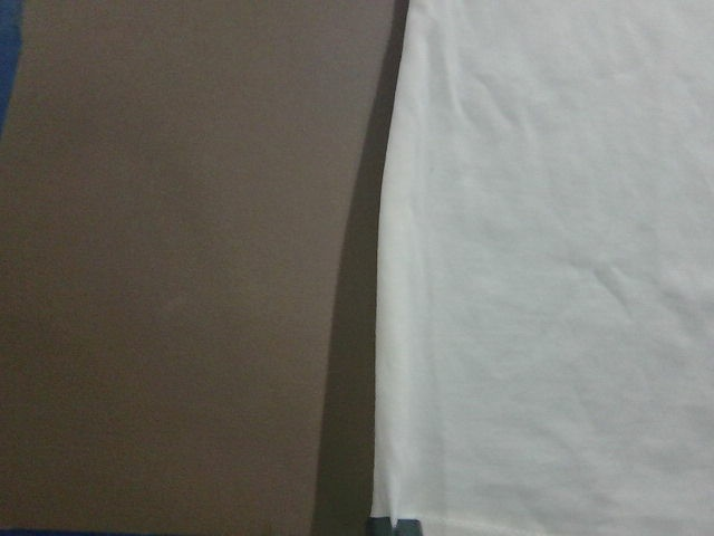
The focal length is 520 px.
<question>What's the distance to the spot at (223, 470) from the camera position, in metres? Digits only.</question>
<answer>0.168</answer>
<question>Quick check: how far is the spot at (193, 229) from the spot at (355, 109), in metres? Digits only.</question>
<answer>0.074</answer>
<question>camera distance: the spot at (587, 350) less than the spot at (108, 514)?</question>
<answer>No.</answer>
